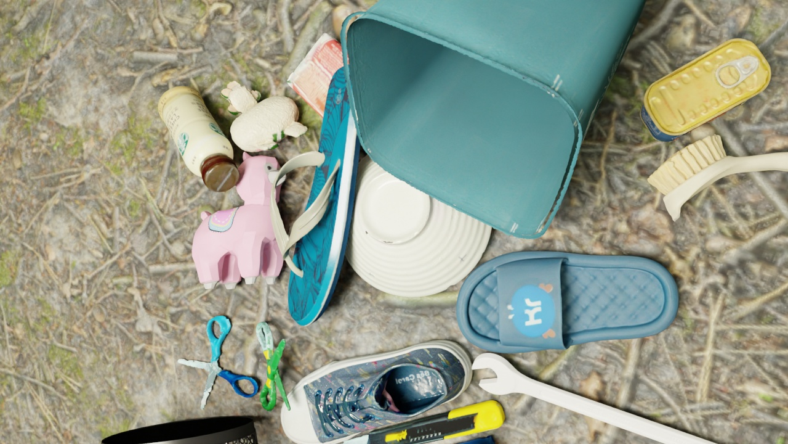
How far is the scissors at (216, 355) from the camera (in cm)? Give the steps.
Opposite edges: (215, 316), (251, 397)
Real span parallel to the image plane ~ 11.2 cm
Span in pixels = sqrt((251 - 215)**2 + (397 - 316)**2) = 89 px
Focal length ~ 560 px
Depth = focal length * real span / span in pixels = 560 * 11.2 / 89 = 70.5 cm
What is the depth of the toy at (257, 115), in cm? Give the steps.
Opposite edges: (230, 128), (307, 129)
Real span parallel to the image plane ~ 9.2 cm
Span in pixels = sqrt((307 - 230)**2 + (129 - 128)**2) = 77 px
Depth = focal length * real span / span in pixels = 560 * 9.2 / 77 = 66.9 cm
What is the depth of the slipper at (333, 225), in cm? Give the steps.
Opposite edges: (343, 68), (294, 320)
Real span parallel to the image plane ~ 27.4 cm
Span in pixels = sqrt((343 - 294)**2 + (320 - 68)**2) = 257 px
Depth = focal length * real span / span in pixels = 560 * 27.4 / 257 = 59.7 cm
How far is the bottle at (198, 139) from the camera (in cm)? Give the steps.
Opposite edges: (167, 90), (230, 188)
Real span parallel to the image plane ~ 13.9 cm
Span in pixels = sqrt((230 - 167)**2 + (188 - 90)**2) = 117 px
Depth = focal length * real span / span in pixels = 560 * 13.9 / 117 = 66.5 cm
